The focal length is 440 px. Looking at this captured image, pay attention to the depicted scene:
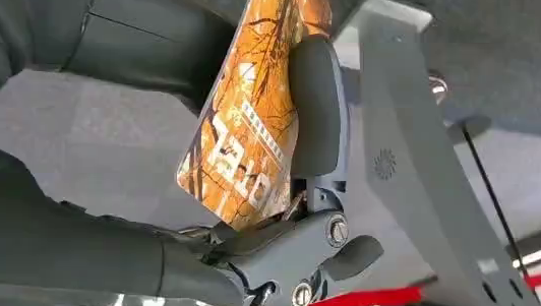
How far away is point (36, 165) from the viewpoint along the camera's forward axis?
190.1cm

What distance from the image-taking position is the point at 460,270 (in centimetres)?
100.9

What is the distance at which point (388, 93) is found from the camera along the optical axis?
4.192 feet

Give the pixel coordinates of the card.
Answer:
(259, 90)

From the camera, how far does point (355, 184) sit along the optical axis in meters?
2.72
